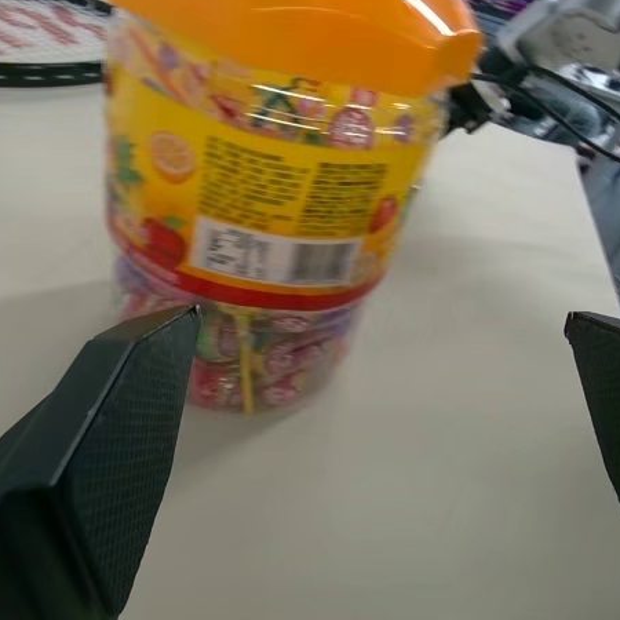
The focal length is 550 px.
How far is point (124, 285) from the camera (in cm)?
24.0
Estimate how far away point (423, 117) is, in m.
0.19
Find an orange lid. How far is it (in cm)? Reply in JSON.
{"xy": [375, 24], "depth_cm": 15.7}
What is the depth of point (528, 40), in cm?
43.6
